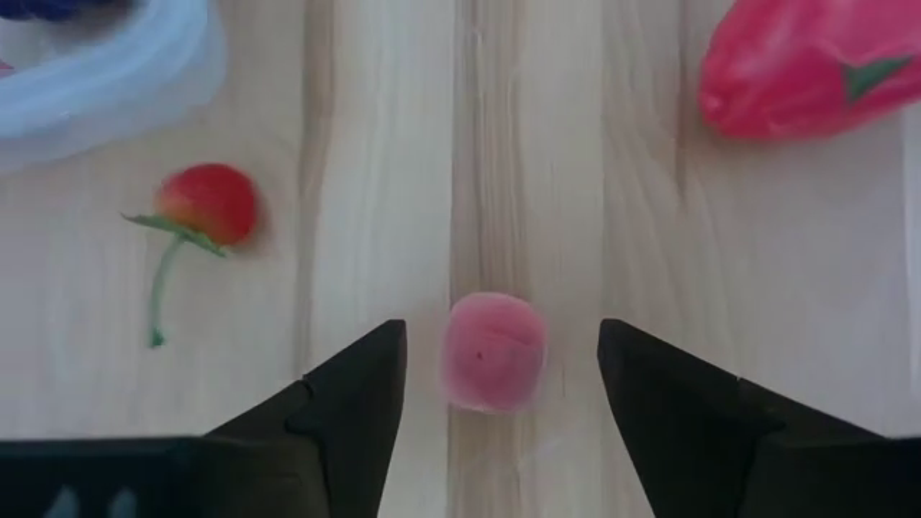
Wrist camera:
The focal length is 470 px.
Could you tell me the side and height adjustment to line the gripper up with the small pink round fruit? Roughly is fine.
3 millimeters left, 7 millimeters down
